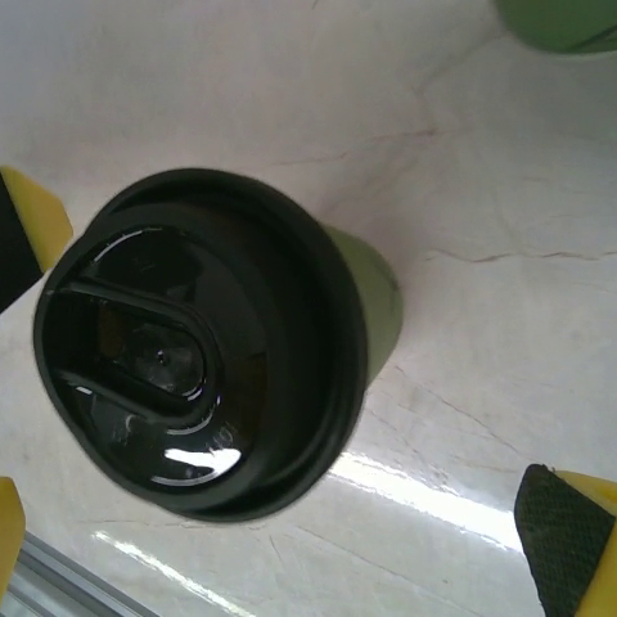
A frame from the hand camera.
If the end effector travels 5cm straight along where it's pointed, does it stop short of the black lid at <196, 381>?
Nope
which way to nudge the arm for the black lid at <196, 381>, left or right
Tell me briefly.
The lateral correction needed for the black lid at <196, 381> is to the left.
